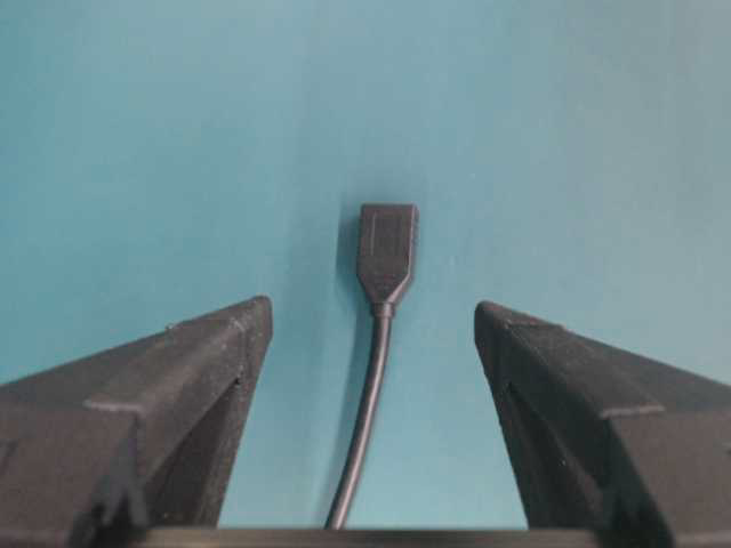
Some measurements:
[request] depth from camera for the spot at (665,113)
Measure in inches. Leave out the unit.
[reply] 8.9
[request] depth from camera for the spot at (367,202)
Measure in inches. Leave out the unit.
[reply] 8.8
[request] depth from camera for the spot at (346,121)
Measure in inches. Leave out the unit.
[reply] 8.9
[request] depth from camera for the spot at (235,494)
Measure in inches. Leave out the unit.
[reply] 8.4
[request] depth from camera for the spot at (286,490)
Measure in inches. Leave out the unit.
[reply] 8.4
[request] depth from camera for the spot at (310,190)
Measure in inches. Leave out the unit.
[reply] 8.8
